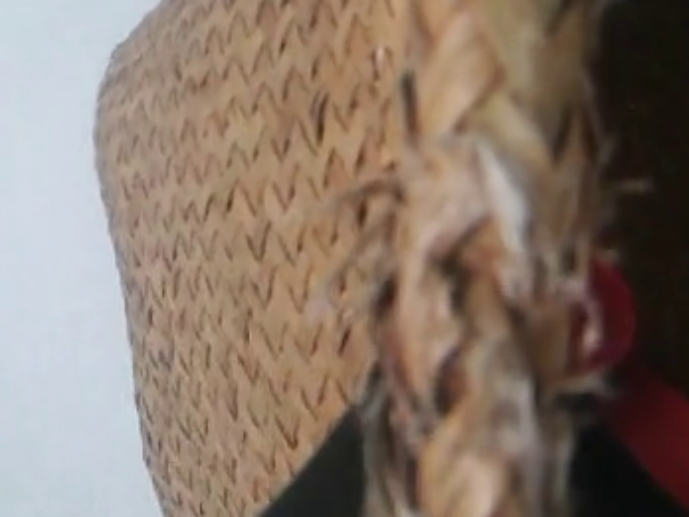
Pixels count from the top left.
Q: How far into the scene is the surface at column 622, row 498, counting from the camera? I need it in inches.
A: ~3.2 inches
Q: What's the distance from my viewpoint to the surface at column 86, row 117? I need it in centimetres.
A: ~53.8 centimetres
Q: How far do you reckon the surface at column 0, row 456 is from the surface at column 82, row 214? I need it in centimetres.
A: ~12.3 centimetres
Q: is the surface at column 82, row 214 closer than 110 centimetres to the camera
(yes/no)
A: yes
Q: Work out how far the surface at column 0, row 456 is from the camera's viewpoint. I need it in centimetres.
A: ~43.9 centimetres
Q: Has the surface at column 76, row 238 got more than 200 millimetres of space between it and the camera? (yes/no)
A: yes
